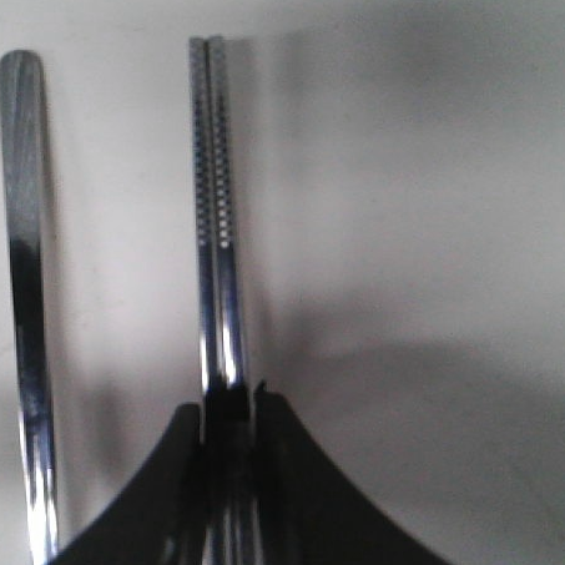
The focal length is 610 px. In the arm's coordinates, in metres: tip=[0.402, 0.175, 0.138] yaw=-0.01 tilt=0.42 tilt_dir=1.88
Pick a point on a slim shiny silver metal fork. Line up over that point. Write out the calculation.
Slim shiny silver metal fork: pixel (21, 107)
Spot straight below the gripper: (238, 439)
Offset right in the picture ≈ -0.048 m
Offset up in the picture ≈ 0.072 m
Picture right, in the arm's axes = (cos(yaw), sin(yaw)) = (cos(-0.01), sin(-0.01)) = (1.000, -0.010)
Picture up, in the arm's axes = (-sin(yaw), cos(yaw)) = (0.010, 1.000)
Move = offset right · picture right + offset up · picture up = -0.048 · (1.000, -0.010) + 0.072 · (0.010, 1.000) = (-0.047, 0.072) m
Target = tip + move = (0.402, 0.175) + (-0.047, 0.072) = (0.355, 0.247) m
Distance to move = √((-0.047)² + 0.072²) = 0.086 m
Already lined up (within 0.02 m)? 0.086 ≥ 0.02, so no
